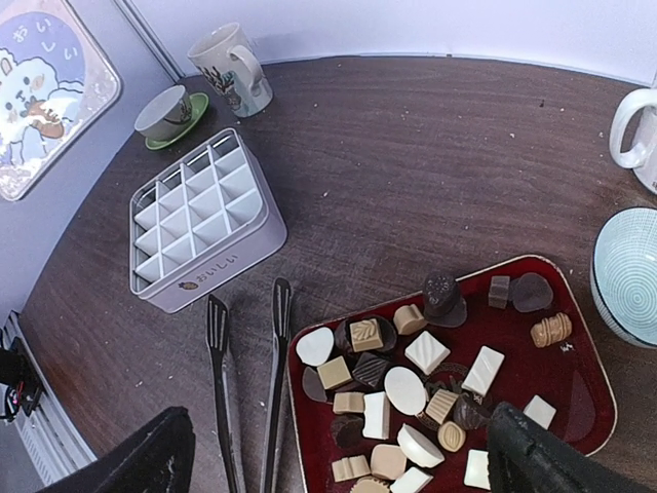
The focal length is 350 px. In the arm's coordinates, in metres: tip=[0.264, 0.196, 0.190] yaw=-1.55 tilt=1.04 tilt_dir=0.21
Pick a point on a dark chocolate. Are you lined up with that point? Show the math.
Dark chocolate: pixel (371, 369)
Going straight down, the gripper lands at: (409, 439)
Gap right in the image ≈ -0.027 m
Gap up in the image ≈ 0.058 m
Image right, in the arm's axes = (cos(yaw), sin(yaw)) = (cos(-1.55), sin(-1.55)) = (0.021, -1.000)
Image up, in the arm's axes = (-sin(yaw), cos(yaw)) = (1.000, 0.021)
Move = gap right × image right + gap up × image up = -0.027 × (0.021, -1.000) + 0.058 × (1.000, 0.021) = (0.057, 0.028) m
New position = tip + move = (0.264, 0.196) + (0.057, 0.028) = (0.321, 0.224) m
Distance to move = √(0.057² + 0.028²) = 0.064 m
Lined up (within 0.02 m)? 0.064 ≥ 0.02, so no
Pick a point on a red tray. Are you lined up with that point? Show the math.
Red tray: pixel (562, 372)
Going straight down, the gripper lands at: (409, 439)
Gap right in the image ≈ 0.122 m
Gap up in the image ≈ 0.030 m
Image right, in the arm's axes = (cos(yaw), sin(yaw)) = (cos(-1.55), sin(-1.55)) = (0.021, -1.000)
Image up, in the arm's axes = (-sin(yaw), cos(yaw)) = (1.000, 0.021)
Move = gap right × image right + gap up × image up = 0.122 × (0.021, -1.000) + 0.030 × (1.000, 0.021) = (0.033, -0.121) m
New position = tip + move = (0.264, 0.196) + (0.033, -0.121) = (0.297, 0.075) m
Distance to move = √(0.033² + (-0.121)²) = 0.125 m
Lined up (within 0.02 m)? 0.125 ≥ 0.02, so no
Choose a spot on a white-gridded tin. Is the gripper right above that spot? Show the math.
White-gridded tin: pixel (206, 221)
Going straight down, the gripper lands at: (409, 439)
Gap right in the image ≈ -0.177 m
Gap up in the image ≈ 0.207 m
Image right, in the arm's axes = (cos(yaw), sin(yaw)) = (cos(-1.55), sin(-1.55)) = (0.021, -1.000)
Image up, in the arm's axes = (-sin(yaw), cos(yaw)) = (1.000, 0.021)
Move = gap right × image right + gap up × image up = -0.177 × (0.021, -1.000) + 0.207 × (1.000, 0.021) = (0.203, 0.181) m
New position = tip + move = (0.264, 0.196) + (0.203, 0.181) = (0.467, 0.377) m
Distance to move = √(0.203² + 0.181²) = 0.272 m
Lined up (within 0.02 m)? 0.272 ≥ 0.02, so no
